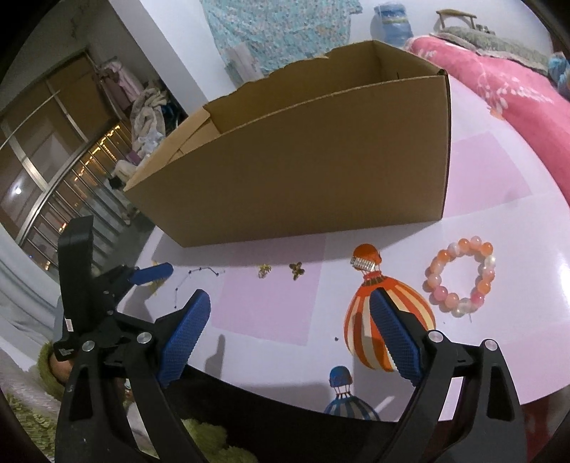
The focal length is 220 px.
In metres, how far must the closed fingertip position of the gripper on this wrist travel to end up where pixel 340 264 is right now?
0.049

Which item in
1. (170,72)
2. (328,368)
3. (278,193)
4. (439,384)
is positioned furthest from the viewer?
(170,72)

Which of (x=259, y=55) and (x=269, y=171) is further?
(x=259, y=55)

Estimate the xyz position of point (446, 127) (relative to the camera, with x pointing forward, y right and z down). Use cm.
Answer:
(8.2, 8.1, -5.5)

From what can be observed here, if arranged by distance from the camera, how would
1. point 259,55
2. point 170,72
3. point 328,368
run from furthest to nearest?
point 259,55
point 170,72
point 328,368

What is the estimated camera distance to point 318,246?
17.8 centimetres

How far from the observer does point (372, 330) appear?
0.121m

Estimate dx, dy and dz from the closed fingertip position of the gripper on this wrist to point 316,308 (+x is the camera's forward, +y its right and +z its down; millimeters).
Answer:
(18, 16, 15)

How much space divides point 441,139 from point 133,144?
7.217 ft

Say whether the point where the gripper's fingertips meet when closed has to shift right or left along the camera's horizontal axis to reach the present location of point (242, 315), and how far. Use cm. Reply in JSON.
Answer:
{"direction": "left", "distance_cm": 4.1}

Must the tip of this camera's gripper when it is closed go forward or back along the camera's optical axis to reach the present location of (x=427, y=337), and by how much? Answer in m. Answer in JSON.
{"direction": "back", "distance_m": 0.065}

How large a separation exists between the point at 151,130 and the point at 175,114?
0.297 meters

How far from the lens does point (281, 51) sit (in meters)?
1.407

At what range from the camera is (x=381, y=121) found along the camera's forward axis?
9.1cm

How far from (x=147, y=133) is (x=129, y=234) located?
3.231 feet

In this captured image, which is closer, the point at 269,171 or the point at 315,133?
the point at 315,133

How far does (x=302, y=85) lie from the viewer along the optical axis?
0.842 ft

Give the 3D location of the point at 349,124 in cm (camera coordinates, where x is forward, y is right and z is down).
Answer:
(9.6, 2.9, -5.5)

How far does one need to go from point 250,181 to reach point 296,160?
1.48 inches

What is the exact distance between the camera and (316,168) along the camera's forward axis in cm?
12.5

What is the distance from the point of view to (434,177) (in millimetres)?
111

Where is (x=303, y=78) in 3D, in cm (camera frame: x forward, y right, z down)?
(24.8, 1.7, -21.6)

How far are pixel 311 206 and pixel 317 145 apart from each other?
52 millimetres

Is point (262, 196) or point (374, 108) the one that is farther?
point (262, 196)

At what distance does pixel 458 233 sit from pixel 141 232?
6.584ft

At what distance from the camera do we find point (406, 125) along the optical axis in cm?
8.9

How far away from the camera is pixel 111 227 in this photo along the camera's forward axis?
5.854 ft
